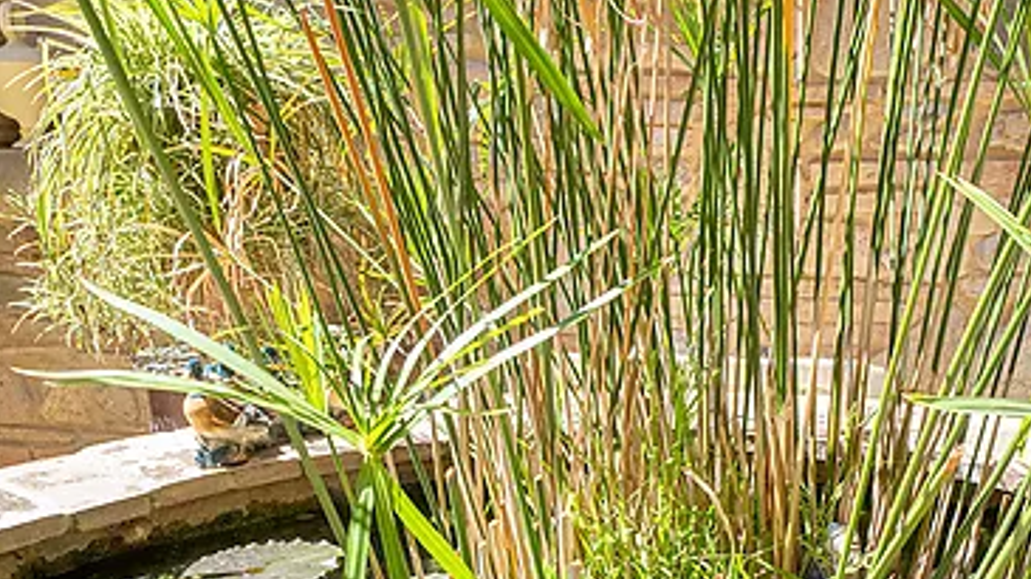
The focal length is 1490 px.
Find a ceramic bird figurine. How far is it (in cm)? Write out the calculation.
Pixel: (227, 427)
Edge pixels: (185, 402), (264, 447)
Size in the image = √((264 - 185)² + (447 - 402)²) = 91 px
Real size ≈ 12.8 cm
Distance = focal length × real size / size in the image = 1490 × 12.8 / 91 = 209.6 cm
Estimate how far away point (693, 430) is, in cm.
152.1
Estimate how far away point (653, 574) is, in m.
1.464
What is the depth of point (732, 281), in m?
1.395
